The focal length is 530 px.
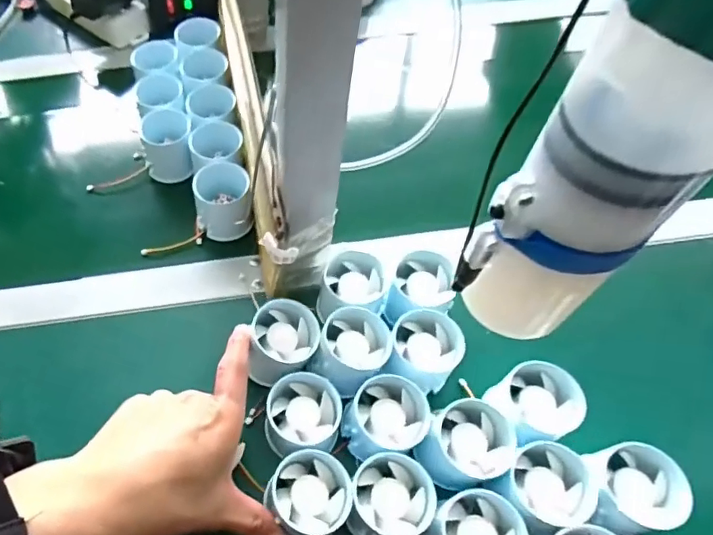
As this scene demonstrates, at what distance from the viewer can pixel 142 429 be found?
0.990 ft

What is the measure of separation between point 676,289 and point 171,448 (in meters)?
0.47

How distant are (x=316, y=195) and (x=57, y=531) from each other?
26.0cm

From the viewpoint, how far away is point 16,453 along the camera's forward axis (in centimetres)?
27.3

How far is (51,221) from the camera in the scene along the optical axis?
33.82 inches

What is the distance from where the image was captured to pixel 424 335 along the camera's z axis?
417 millimetres

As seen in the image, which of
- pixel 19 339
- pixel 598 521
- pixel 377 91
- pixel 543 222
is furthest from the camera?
pixel 377 91

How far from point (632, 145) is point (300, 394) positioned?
270mm

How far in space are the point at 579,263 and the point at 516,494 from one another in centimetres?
19.3

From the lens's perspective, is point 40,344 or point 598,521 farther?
point 40,344

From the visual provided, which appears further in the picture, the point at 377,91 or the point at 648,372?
the point at 377,91

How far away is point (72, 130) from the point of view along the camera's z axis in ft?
5.49

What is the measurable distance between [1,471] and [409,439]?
0.26m

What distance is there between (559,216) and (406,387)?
0.20m

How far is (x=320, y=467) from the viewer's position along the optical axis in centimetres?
35.6

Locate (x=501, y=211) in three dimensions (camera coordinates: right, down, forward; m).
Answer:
(0.055, -0.022, 0.229)

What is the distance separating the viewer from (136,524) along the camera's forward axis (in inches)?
10.55

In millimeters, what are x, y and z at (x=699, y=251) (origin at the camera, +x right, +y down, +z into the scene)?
(306, -13, 559)

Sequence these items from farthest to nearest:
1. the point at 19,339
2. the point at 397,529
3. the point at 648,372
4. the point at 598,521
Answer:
the point at 648,372, the point at 19,339, the point at 598,521, the point at 397,529

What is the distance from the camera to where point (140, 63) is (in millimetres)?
563

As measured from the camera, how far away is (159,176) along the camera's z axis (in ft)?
1.73

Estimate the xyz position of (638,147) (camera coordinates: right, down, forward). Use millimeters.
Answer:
(84, -37, 186)

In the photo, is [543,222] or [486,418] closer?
[543,222]
